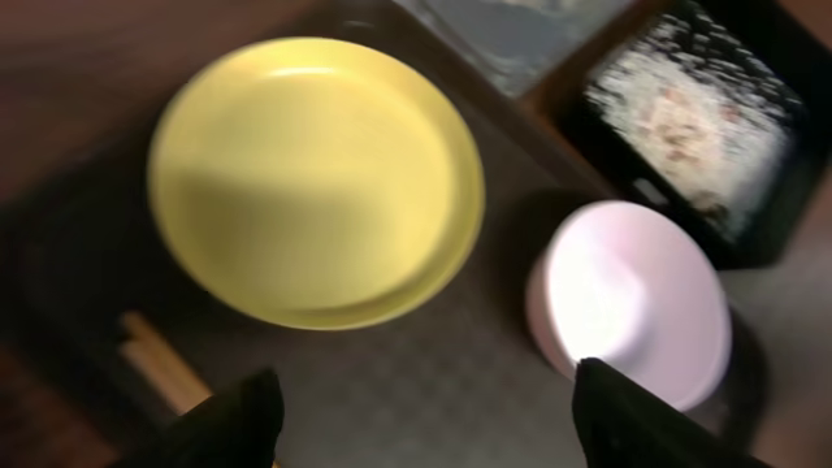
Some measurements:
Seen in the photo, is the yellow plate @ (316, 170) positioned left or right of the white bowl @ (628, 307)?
Left.
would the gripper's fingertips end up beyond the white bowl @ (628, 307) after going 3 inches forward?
Nope.
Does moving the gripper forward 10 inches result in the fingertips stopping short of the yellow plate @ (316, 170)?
Nope.
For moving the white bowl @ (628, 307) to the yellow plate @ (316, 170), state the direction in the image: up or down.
Up.
